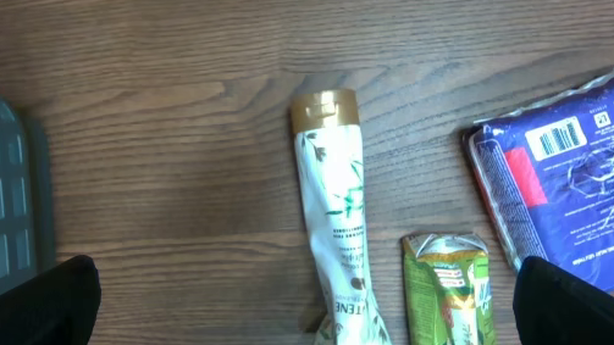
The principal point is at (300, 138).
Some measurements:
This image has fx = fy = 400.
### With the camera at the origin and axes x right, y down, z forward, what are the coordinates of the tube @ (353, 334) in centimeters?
(3.4, 12.3, 24.8)

